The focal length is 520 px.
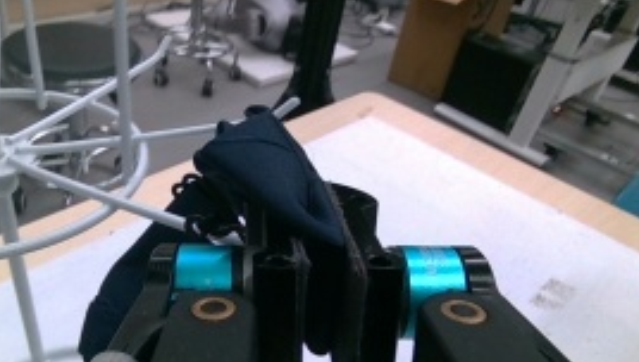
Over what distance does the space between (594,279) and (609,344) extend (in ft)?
0.262

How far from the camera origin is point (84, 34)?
121.2 centimetres

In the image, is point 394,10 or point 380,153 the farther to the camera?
point 394,10

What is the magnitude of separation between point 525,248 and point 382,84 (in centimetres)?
207.7

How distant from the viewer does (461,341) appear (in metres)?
0.068

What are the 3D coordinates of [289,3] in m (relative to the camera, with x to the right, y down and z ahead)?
(-0.143, -0.804, 2.380)

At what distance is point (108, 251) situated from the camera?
0.404m

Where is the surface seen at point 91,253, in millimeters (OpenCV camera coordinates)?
(-184, 59, 398)

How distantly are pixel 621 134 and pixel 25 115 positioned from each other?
8.268 ft

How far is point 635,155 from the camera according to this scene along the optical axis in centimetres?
234.8

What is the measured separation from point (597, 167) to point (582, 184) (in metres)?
0.203

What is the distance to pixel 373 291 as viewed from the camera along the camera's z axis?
0.086 m

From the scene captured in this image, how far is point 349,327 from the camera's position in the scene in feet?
0.291

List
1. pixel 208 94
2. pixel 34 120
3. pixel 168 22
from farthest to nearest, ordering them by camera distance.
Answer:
pixel 168 22 > pixel 208 94 > pixel 34 120

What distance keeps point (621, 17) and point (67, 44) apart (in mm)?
2460

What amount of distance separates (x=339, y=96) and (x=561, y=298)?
192.3cm

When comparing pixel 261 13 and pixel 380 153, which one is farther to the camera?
pixel 261 13

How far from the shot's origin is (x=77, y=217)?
452 mm

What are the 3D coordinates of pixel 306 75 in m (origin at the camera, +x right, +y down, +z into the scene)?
(-0.045, -0.318, 1.578)

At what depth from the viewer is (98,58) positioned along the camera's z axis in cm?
112.6

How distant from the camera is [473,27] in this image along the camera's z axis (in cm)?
235.1

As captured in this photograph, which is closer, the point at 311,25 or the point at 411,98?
the point at 311,25

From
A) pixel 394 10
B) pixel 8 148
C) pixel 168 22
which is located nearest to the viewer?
pixel 8 148
